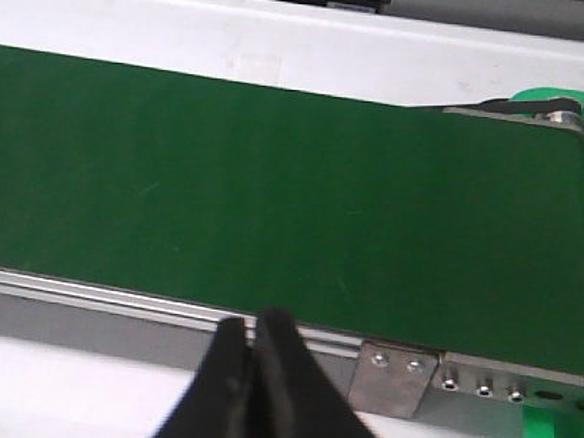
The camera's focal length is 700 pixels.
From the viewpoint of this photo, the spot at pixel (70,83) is 39.0 centimetres away.
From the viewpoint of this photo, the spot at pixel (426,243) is 34.4 centimetres away.
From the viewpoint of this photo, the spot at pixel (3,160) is 35.6 centimetres away.
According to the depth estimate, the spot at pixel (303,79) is 50.5 centimetres from the camera.
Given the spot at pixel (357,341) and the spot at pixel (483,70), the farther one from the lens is the spot at pixel (483,70).
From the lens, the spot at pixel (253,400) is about 9.0 centimetres away.
